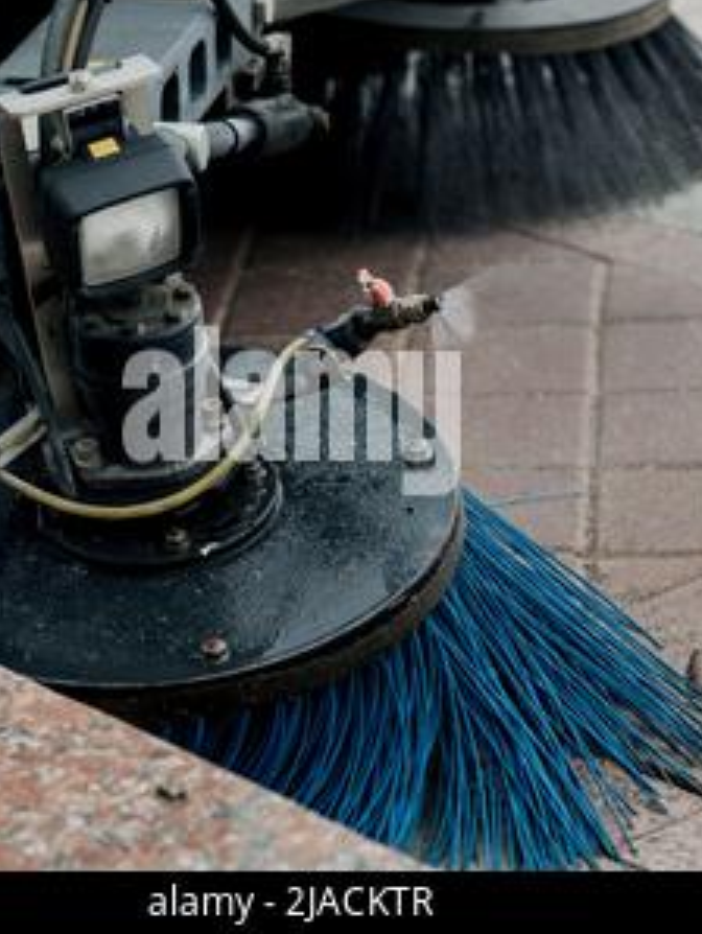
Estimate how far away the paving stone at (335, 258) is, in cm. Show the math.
Edge pixels: (250, 256), (413, 261)
Actual size ≈ 25.7 cm
Size in the image = √((413 − 250)² + (261 − 256)²) = 163 px
Focal length ≈ 2410 px
Depth = focal length × actual size ÷ size in the image = 2410 × 25.7 ÷ 163 = 380.0 cm
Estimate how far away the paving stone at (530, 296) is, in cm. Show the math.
Edge pixels: (447, 295), (594, 287)
Actual size ≈ 22.0 cm
Size in the image = √((594 − 447)² + (295 − 287)²) = 147 px
Depth = focal length × actual size ÷ size in the image = 2410 × 22.0 ÷ 147 = 360.7 cm
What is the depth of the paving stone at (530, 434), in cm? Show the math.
Edge pixels: (462, 430), (583, 430)
Actual size ≈ 16.0 cm
Size in the image = 583 − 462 = 121 px
Depth = focal length × actual size ÷ size in the image = 2410 × 16.0 ÷ 121 = 318.7 cm
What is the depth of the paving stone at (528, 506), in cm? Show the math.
Edge pixels: (466, 482), (583, 482)
Actual size ≈ 14.7 cm
Size in the image = 583 − 466 = 117 px
Depth = focal length × actual size ÷ size in the image = 2410 × 14.7 ÷ 117 = 302.8 cm
